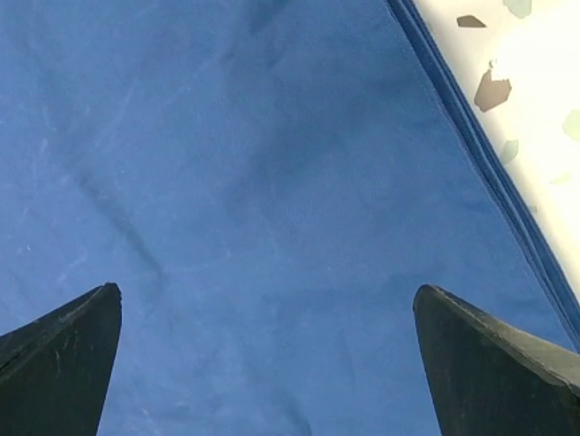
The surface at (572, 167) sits 22.2cm from the camera.
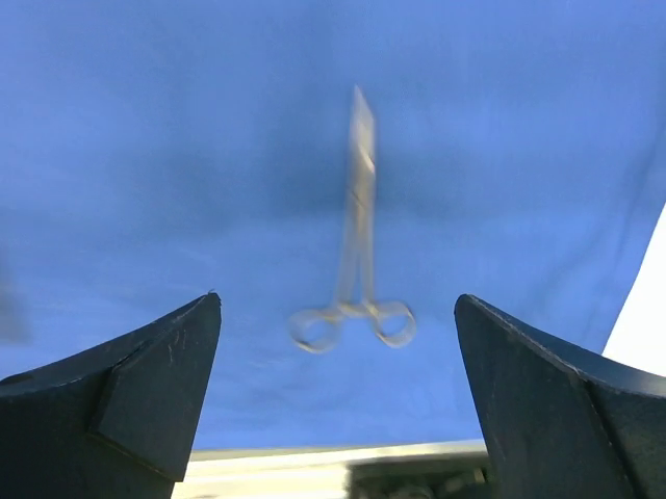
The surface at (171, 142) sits 16.9cm from the camera.
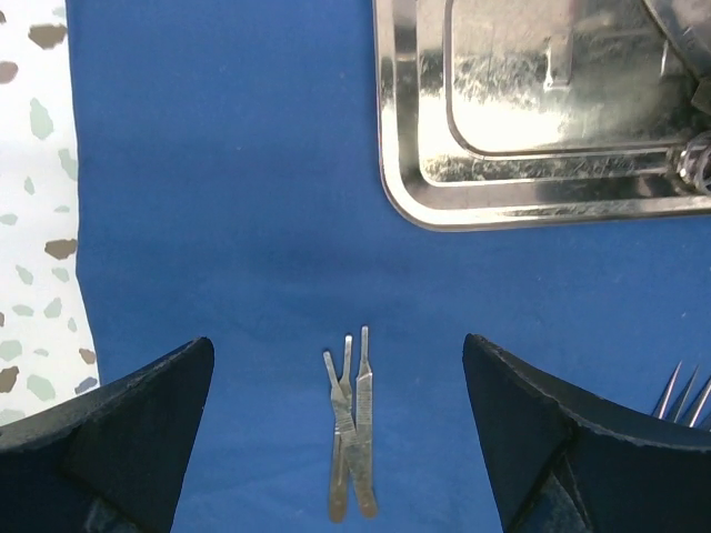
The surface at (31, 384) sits 25.8cm from the camera.
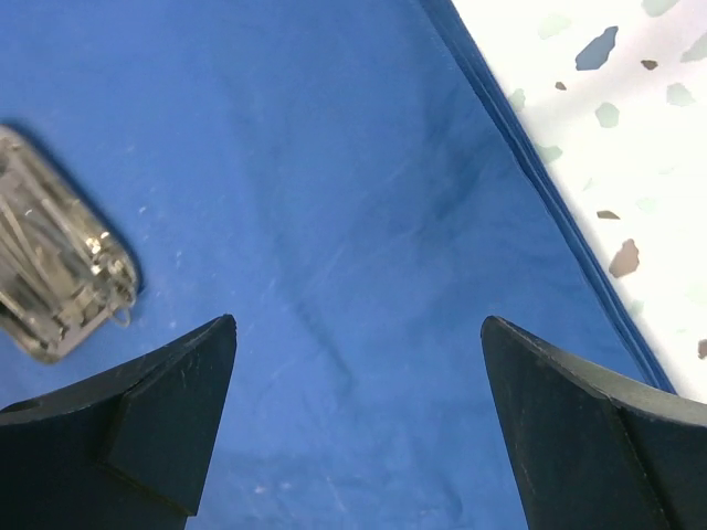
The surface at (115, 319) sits 39.1cm from the camera.
